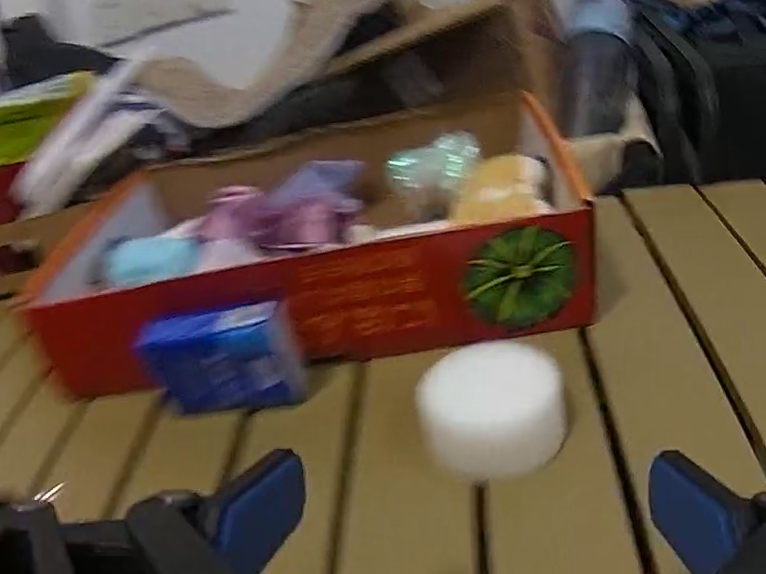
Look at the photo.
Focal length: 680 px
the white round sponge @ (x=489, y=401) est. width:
58 mm.
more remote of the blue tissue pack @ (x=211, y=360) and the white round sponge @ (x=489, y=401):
The blue tissue pack.
